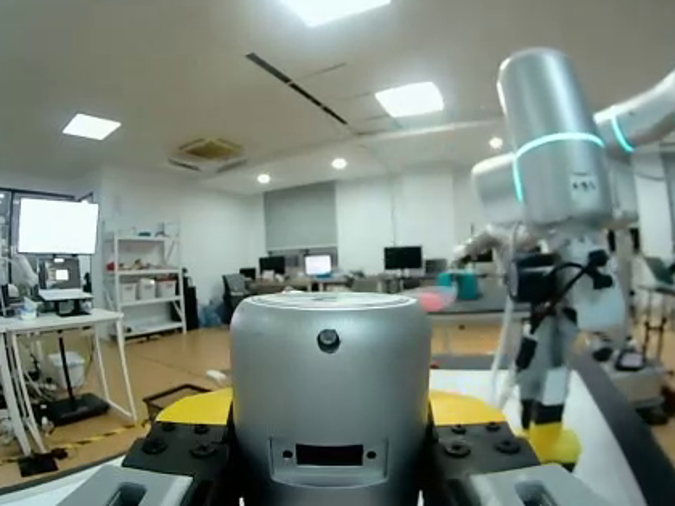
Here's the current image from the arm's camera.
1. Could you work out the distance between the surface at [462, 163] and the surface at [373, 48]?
Approximately 10.1ft.
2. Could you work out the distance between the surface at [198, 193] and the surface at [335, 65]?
Approximately 12.0ft.
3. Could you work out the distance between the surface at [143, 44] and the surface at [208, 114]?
Approximately 4.5ft.
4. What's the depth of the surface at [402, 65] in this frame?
Close to 8.4ft.
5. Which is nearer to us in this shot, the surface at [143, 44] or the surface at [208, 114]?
The surface at [143, 44] is in front.
